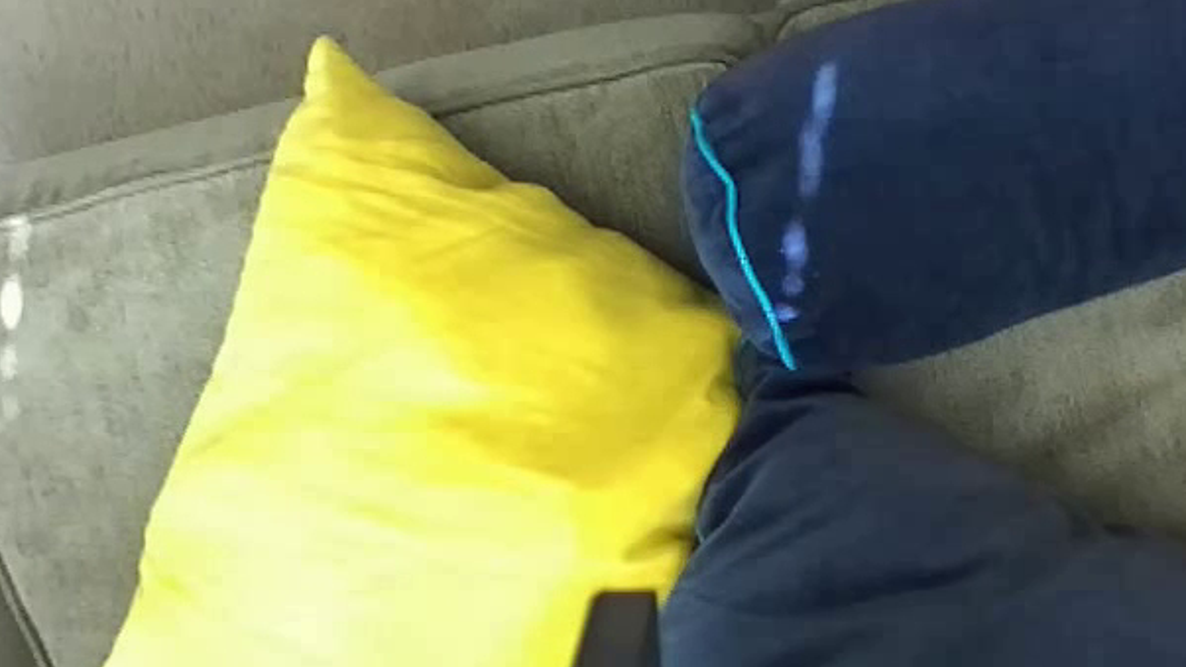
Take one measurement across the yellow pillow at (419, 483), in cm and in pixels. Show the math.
Real span ≈ 28.5 cm
Edge pixels: (199, 402), (672, 576)
Span in pixels = √((672 − 199)² + (576 − 402)²) = 504 px
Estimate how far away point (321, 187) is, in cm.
76.4
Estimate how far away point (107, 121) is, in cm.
133.0
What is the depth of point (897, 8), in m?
0.705
